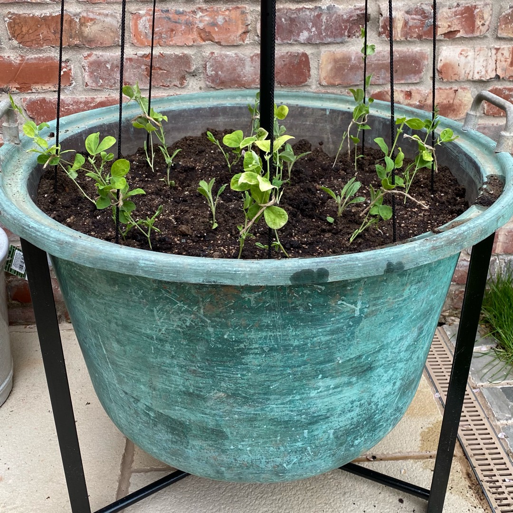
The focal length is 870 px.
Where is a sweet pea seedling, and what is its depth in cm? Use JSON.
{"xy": [151, 128], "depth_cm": 126.1}
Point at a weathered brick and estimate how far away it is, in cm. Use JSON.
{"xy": [192, 26], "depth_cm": 156.8}
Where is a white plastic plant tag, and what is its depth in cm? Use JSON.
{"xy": [15, 262], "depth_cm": 160.1}
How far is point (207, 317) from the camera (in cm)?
99.3
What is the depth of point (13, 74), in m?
1.59
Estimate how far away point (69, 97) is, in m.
1.62
